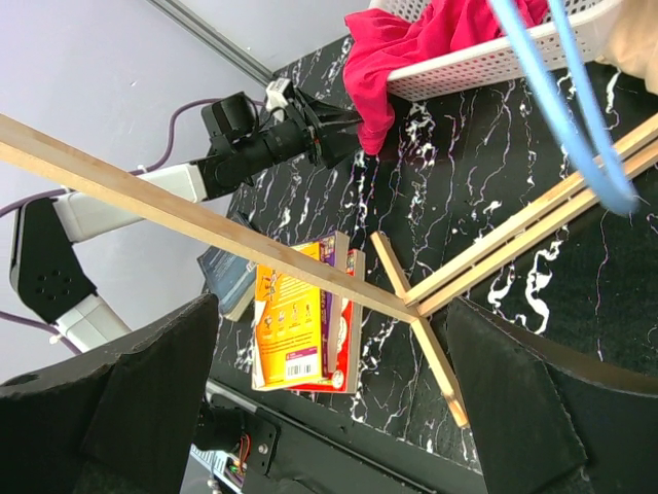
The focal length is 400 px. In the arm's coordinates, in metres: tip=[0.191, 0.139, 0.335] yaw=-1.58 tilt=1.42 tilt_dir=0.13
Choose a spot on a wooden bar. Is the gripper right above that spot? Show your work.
Wooden bar: pixel (26, 148)
Going straight down, the gripper lands at: (580, 398)
Offset right in the picture ~ -0.136 m
Offset up in the picture ~ 0.099 m
Picture right, in the arm's axes = (cos(yaw), sin(yaw)) = (cos(-1.58), sin(-1.58)) = (-0.009, -1.000)
Picture up, in the arm's axes = (-sin(yaw), cos(yaw)) = (1.000, -0.009)
Move = offset right * picture right + offset up * picture up = -0.136 * (-0.009, -1.000) + 0.099 * (1.000, -0.009) = (0.100, 0.135) m
New position = tip + move = (0.191, 0.139) + (0.100, 0.135) = (0.291, 0.274) m
Distance to move = sqrt(0.100**2 + 0.135**2) = 0.168 m
Lined up (within 0.02 m)? 0.168 >= 0.02, so no
